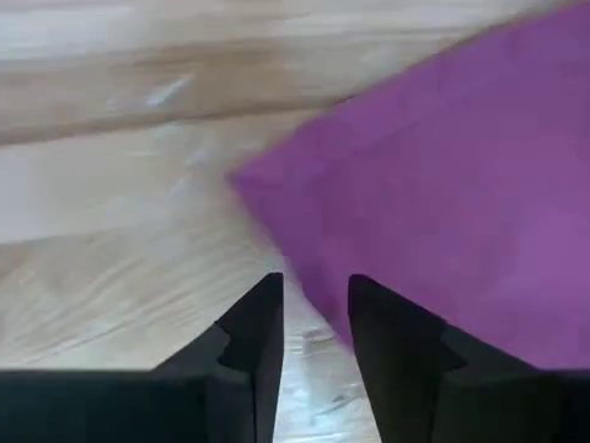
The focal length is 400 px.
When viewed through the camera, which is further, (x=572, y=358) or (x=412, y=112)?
(x=572, y=358)

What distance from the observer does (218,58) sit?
96 mm

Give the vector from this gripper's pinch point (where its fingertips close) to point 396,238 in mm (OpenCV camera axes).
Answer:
(23, -15, 13)

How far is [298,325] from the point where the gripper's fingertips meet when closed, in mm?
25

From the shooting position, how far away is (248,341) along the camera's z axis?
0.066 m

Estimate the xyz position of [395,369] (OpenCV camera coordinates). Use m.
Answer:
(0.019, 0.028, 0.075)

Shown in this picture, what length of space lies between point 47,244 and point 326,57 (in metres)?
0.089

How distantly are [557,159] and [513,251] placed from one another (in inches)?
1.22

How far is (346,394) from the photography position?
0.475ft

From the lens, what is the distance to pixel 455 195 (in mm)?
121

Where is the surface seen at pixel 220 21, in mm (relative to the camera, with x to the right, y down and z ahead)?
(-17, -47, 93)

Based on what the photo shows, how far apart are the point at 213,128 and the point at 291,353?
7.8 centimetres

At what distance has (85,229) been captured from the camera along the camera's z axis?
4.16 inches

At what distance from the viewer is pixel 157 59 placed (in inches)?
3.69

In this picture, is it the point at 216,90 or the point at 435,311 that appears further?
the point at 435,311

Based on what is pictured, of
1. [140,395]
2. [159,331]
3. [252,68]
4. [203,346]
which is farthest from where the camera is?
[159,331]

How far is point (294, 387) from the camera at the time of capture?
13.9cm

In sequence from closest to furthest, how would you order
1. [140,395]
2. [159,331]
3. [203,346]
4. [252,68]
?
[140,395] < [203,346] < [252,68] < [159,331]

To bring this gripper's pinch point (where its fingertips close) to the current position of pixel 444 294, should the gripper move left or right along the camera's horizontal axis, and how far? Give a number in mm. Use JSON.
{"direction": "right", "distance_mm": 42}

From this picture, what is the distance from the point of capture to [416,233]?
12.3cm

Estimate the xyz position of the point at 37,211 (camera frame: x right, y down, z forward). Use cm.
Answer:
(-6.7, -0.3, 10.2)

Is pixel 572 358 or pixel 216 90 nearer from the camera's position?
pixel 216 90

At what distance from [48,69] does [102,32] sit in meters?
0.015

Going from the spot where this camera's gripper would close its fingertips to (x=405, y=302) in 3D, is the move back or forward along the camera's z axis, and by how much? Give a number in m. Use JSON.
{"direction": "back", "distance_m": 0.023}

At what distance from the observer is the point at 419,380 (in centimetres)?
6.6

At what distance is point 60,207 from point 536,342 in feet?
0.522
